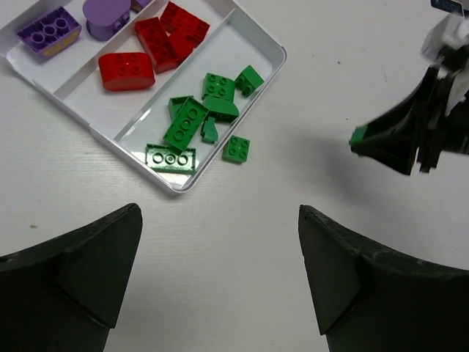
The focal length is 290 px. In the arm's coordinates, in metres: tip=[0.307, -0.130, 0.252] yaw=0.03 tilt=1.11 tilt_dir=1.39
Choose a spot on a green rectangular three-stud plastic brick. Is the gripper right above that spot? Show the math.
Green rectangular three-stud plastic brick: pixel (193, 113)
Spot straight below the gripper: (155, 223)
Error right in the image: about 0.035 m
Error up in the image: about 0.138 m
Image right, in the arm's axes = (cos(yaw), sin(yaw)) = (cos(0.03), sin(0.03)) = (1.000, 0.030)
Image up, in the arm's axes = (-sin(yaw), cos(yaw)) = (-0.030, 1.000)
Move = error right * image right + error up * image up = 0.035 * (1.000, 0.030) + 0.138 * (-0.030, 1.000) = (0.031, 0.139) m
New position = tip + move = (0.307, -0.130) + (0.031, 0.139) = (0.338, 0.009) m
Length of the move = sqrt(0.031^2 + 0.139^2) = 0.142 m
Lined up (within 0.02 m)? 0.142 >= 0.02, so no
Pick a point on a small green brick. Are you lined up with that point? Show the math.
Small green brick: pixel (248, 81)
Spot straight below the gripper: (155, 223)
Error right in the image: about 0.112 m
Error up in the image: about 0.197 m
Image right, in the arm's axes = (cos(yaw), sin(yaw)) = (cos(0.03), sin(0.03)) = (1.000, 0.030)
Image up, in the arm's axes = (-sin(yaw), cos(yaw)) = (-0.030, 1.000)
Move = error right * image right + error up * image up = 0.112 * (1.000, 0.030) + 0.197 * (-0.030, 1.000) = (0.106, 0.200) m
New position = tip + move = (0.307, -0.130) + (0.106, 0.200) = (0.413, 0.070) m
Length of the move = sqrt(0.106^2 + 0.200^2) = 0.226 m
Lined up (within 0.02 m)? 0.226 >= 0.02, so no
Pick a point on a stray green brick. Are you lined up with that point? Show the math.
Stray green brick: pixel (162, 158)
Spot straight below the gripper: (155, 223)
Error right in the image: about 0.003 m
Error up in the image: about 0.083 m
Image right, in the arm's axes = (cos(yaw), sin(yaw)) = (cos(0.03), sin(0.03)) = (1.000, 0.030)
Image up, in the arm's axes = (-sin(yaw), cos(yaw)) = (-0.030, 1.000)
Move = error right * image right + error up * image up = 0.003 * (1.000, 0.030) + 0.083 * (-0.030, 1.000) = (0.001, 0.083) m
New position = tip + move = (0.307, -0.130) + (0.001, 0.083) = (0.308, -0.047) m
Length of the move = sqrt(0.001^2 + 0.083^2) = 0.083 m
Lined up (within 0.02 m)? 0.083 >= 0.02, so no
